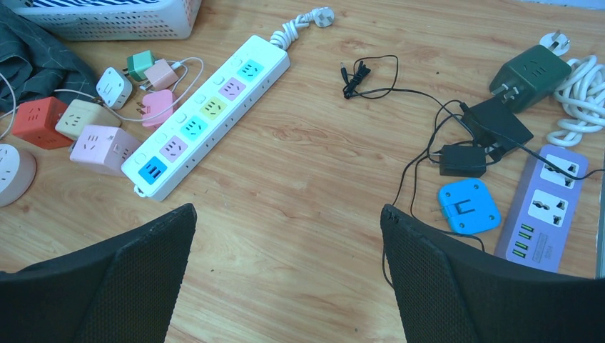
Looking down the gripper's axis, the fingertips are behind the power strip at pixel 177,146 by 9 inches.
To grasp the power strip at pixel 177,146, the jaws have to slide left.
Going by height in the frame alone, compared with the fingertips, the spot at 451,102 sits higher.
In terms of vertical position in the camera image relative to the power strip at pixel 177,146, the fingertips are further down.
